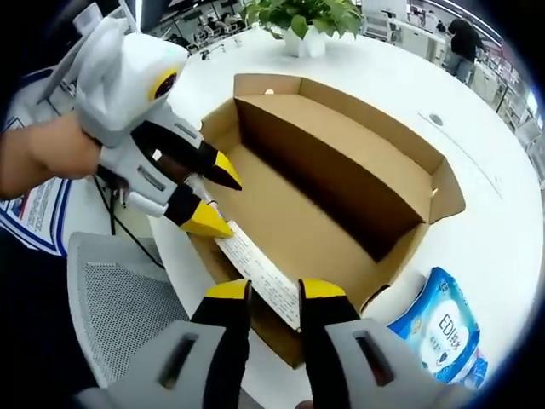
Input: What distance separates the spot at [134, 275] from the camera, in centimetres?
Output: 20.6 centimetres
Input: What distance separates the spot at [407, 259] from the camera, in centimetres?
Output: 9.8 centimetres
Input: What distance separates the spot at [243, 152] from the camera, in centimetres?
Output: 29.4 centimetres
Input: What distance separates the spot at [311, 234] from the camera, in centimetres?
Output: 20.9 centimetres
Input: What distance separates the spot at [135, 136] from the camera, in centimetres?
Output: 10.4 centimetres
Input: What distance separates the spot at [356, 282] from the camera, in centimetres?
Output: 17.1 centimetres
